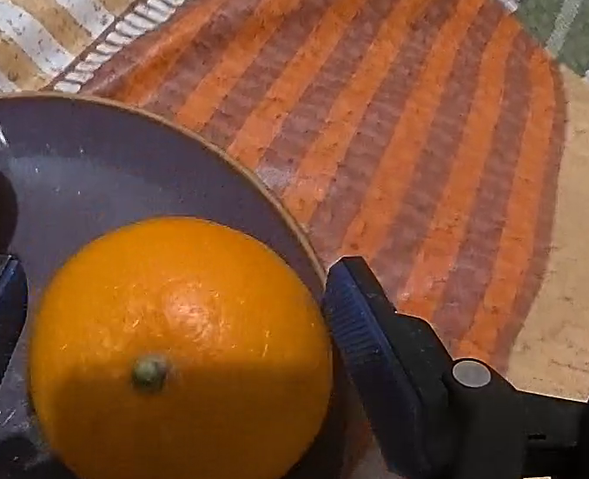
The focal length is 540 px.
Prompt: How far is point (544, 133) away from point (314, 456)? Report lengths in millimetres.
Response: 143 millimeters

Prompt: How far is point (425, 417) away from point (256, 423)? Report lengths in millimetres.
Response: 36 millimeters

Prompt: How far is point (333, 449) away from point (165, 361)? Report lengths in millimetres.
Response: 57 millimeters

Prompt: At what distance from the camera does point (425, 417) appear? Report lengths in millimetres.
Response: The depth is 75 millimeters.

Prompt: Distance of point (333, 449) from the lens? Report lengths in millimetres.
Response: About 127 millimeters from the camera.

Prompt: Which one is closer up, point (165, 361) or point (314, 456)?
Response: I'd say point (165, 361).

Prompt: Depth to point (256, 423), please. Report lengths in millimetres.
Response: Roughly 99 millimeters.

